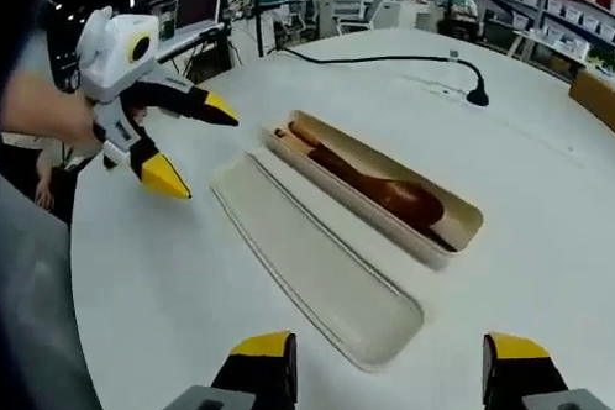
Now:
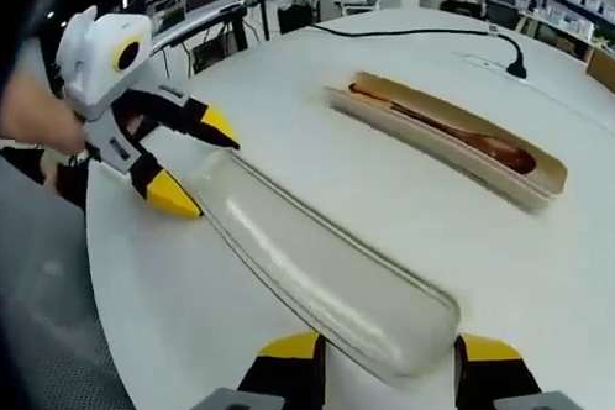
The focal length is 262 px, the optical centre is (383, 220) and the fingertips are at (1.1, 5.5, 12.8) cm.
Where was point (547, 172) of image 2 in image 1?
[460, 220]
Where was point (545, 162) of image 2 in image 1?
[457, 209]
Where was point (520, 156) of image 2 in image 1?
[423, 204]
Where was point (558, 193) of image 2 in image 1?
[460, 248]
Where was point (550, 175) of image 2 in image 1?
[463, 224]
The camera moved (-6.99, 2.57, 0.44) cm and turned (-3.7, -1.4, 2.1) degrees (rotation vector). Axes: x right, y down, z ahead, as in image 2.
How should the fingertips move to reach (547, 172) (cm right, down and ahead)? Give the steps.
Match in image 1: (460, 220)
Lens distortion: too large to triangulate
Estimated depth ≈ 17.7 cm
Right of the camera ≈ 13.1 cm
Down from the camera ≈ -3.8 cm
From the fingertips = (right, down, depth) - fingertips = (13.1, -3.8, 17.7) - (1.1, 5.5, 12.8) = (12.0, -9.3, 4.9) cm
Between the fingers? no
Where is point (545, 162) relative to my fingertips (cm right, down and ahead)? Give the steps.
Match in image 1: (457, 209)
Lens distortion: too large to triangulate
Estimated depth ≈ 18.0 cm
Right of the camera ≈ 13.1 cm
Down from the camera ≈ -4.7 cm
From the fingertips = (right, down, depth) - fingertips = (13.1, -4.7, 18.0) - (1.1, 5.5, 12.8) = (12.0, -10.2, 5.2) cm
Between the fingers? no
